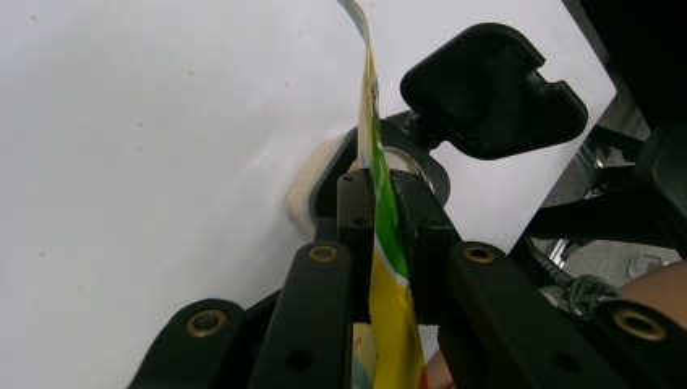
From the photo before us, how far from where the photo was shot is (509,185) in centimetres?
34.7

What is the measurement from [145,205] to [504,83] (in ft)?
0.73

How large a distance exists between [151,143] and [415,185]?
198 millimetres

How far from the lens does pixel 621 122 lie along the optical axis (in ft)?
4.53

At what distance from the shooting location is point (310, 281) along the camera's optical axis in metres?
0.07

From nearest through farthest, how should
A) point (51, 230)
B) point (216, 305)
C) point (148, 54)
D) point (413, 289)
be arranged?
point (216, 305) < point (413, 289) < point (51, 230) < point (148, 54)

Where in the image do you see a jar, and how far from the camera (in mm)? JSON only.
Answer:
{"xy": [320, 183], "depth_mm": 196}

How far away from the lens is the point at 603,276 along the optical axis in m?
1.42

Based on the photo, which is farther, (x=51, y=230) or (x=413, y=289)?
(x=51, y=230)

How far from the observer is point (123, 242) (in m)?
0.23

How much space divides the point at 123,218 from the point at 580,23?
1534mm

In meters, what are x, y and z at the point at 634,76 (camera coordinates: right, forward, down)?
(0.992, 1.190, -0.402)

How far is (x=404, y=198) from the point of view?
0.09 m

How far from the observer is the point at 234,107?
0.25 metres

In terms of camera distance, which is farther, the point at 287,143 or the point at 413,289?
the point at 287,143

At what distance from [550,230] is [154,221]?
1.800ft

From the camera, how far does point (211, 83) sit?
0.24 metres

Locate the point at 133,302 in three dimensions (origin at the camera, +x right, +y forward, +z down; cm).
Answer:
(-13.6, 22.7, 7.0)
